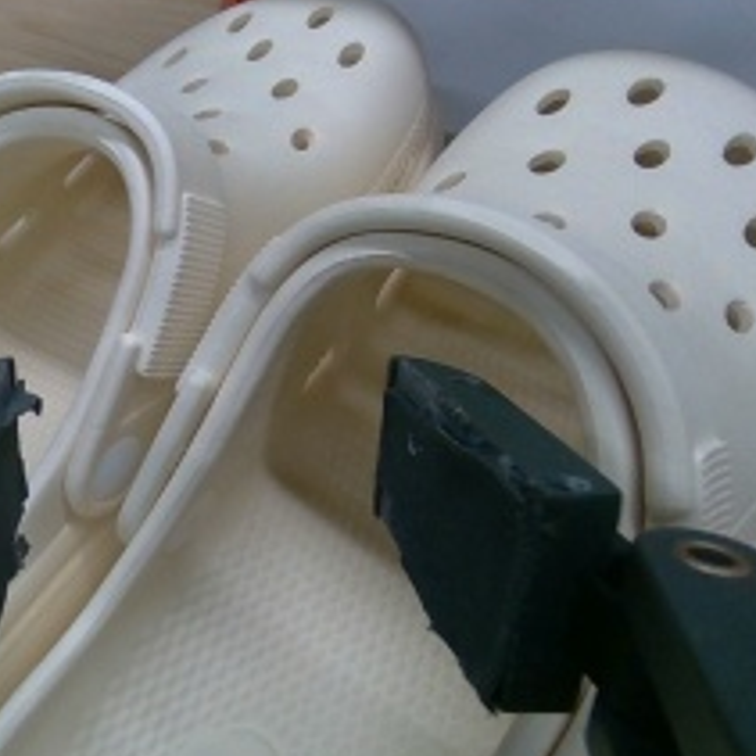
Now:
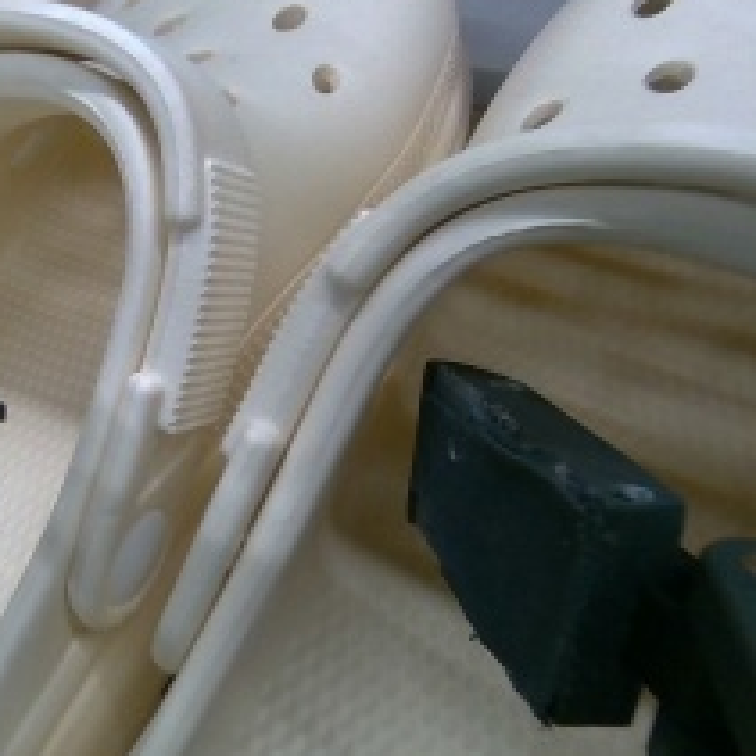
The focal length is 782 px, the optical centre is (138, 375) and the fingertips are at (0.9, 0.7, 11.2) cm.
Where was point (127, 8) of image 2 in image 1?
[164, 68]
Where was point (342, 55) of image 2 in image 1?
[318, 122]
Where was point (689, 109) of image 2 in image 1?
[551, 188]
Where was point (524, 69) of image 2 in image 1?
[458, 143]
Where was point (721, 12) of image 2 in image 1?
[598, 117]
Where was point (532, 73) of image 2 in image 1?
[460, 147]
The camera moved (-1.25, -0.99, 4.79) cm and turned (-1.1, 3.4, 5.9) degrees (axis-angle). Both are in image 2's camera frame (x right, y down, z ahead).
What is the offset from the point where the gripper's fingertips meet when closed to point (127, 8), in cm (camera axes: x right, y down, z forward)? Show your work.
In image 1: (164, 68)
Lens distortion: small
Corrected for the turn = (164, 68) rotated by (1.1, -3.4, -5.9) degrees = (85, 52)
Disparity in y = 52 - 8 = 44 px
Pixels from centre = 52 - 375 = -323 px
Depth = (focal length × move down - pixels from centre × move ahead) / disparity = (782 × (-0.99) - (-323) × 4.79) / 44 = (-774.18 - (-1547.17)) / 44 = 772.99 / 44 = 17.6 cm
Right of the camera = (x - centre x) × depth / focal length = (127 - 138) × 17.6 / 782 = -0.2 cm
Down from the camera = (y - centre y) × depth / focal length = (8 - 375) × 17.6 / 782 = -8.3 cm
From the fingertips = (right, down, depth) - fingertips = (-0.2, -8.3, 17.6) - (0.9, 0.7, 11.2) = (-1.1, -9.0, 6.4) cm
Is that point where the fingertips would close? no
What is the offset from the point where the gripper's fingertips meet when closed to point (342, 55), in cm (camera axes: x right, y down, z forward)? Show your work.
In image 1: (318, 122)
Lens distortion: small
Corrected for the turn = (318, 122) rotated by (1.1, -3.4, -5.9) degrees = (243, 93)
Disparity in x = 243 - 342 = -99 px
Pixels from centre = 243 - 138 = 105 px
Depth = (focal length × move right - pixels from centre × move ahead) / disparity = (782 × (-1.25) - 105 × 4.79) / (-99) = (-977.5 - 502.95) / (-99) = -1480.45 / (-99) = 15.0 cm
Right of the camera = (x - centre x) × depth / focal length = (342 - 138) × 15.0 / 782 = 3.9 cm
Down from the camera = (y - centre y) × depth / focal length = (55 - 375) × 15.0 / 782 = -6.1 cm
From the fingertips = (right, down, depth) - fingertips = (3.9, -6.1, 15.0) - (0.9, 0.7, 11.2) = (3.0, -6.8, 3.8) cm
Is that point where the fingertips would close? no
